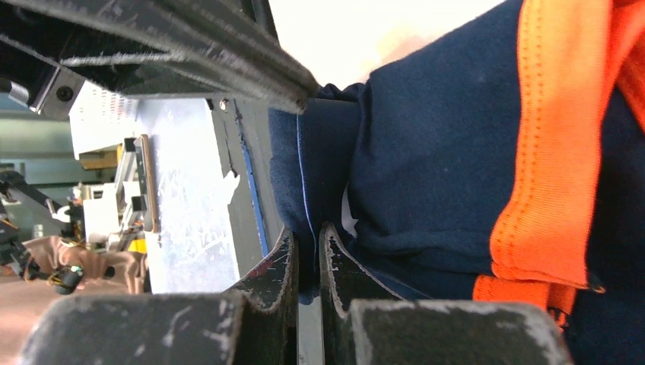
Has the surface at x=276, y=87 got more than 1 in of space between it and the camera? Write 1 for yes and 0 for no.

1

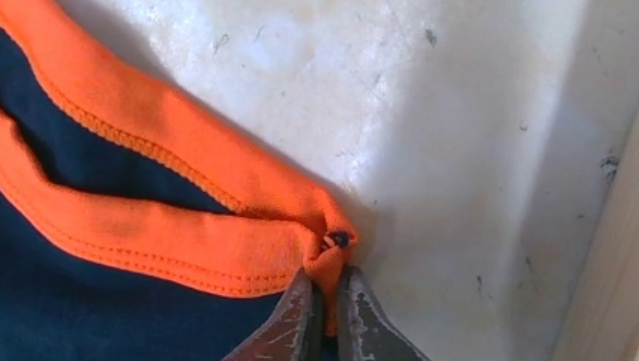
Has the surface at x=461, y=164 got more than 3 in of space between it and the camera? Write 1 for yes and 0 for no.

1

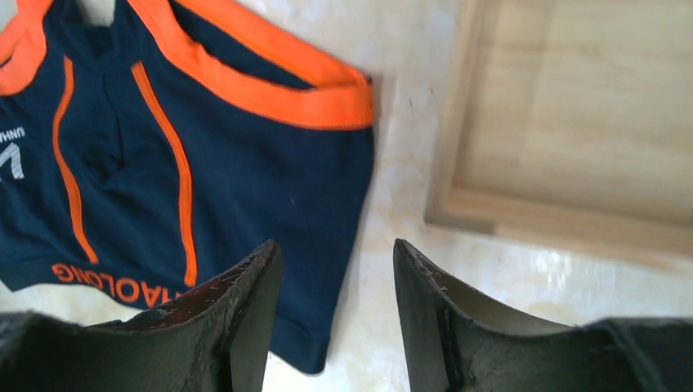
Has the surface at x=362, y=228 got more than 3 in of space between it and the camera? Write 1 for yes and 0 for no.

1

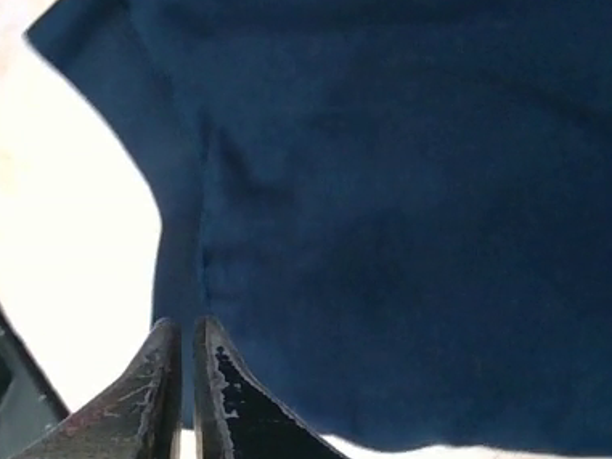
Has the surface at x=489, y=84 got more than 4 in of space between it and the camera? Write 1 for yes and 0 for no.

1

